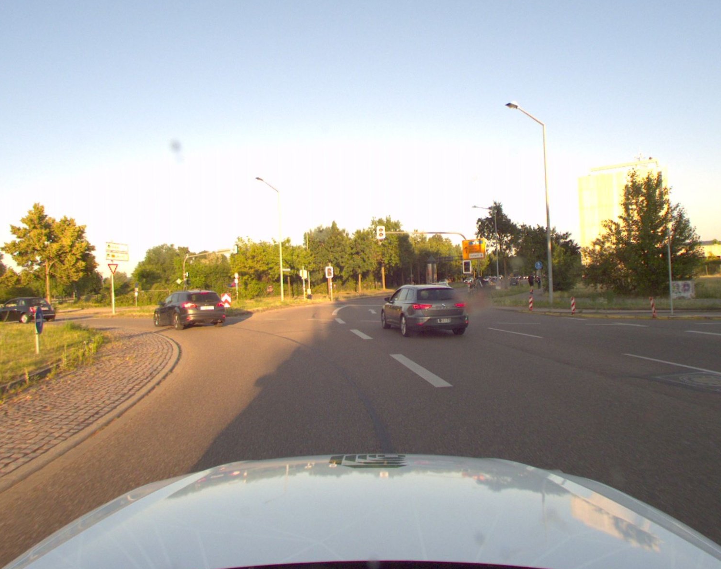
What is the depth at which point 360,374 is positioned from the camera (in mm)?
7666

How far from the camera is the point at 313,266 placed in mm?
64139

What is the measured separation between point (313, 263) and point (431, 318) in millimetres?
52960

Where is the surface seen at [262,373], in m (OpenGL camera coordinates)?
(-1.65, -1.47, -7.90)

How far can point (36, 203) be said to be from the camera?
45.2 m

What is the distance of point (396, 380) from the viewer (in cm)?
705

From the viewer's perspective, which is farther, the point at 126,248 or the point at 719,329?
the point at 126,248

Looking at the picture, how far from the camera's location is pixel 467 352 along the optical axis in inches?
377

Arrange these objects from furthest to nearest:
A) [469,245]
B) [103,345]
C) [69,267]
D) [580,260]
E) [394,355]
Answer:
[69,267] → [469,245] → [580,260] → [103,345] → [394,355]

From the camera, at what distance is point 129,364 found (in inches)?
349

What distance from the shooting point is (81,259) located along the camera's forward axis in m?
47.0

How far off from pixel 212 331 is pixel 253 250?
146 feet

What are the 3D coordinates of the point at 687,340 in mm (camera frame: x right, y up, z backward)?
(7267, -1227, -10381)

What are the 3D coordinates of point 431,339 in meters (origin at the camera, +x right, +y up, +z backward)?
(1.81, -1.37, -11.87)

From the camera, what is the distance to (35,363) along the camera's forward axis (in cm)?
841

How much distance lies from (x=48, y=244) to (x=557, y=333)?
46486mm

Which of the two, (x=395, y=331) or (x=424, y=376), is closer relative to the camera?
(x=424, y=376)

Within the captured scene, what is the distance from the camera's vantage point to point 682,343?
9871 mm

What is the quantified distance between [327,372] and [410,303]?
5202 millimetres

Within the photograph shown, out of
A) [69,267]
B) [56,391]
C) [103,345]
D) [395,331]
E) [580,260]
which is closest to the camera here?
[56,391]

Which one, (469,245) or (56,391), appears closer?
(56,391)

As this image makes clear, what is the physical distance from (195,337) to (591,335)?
1117cm

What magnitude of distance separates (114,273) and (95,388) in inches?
1092
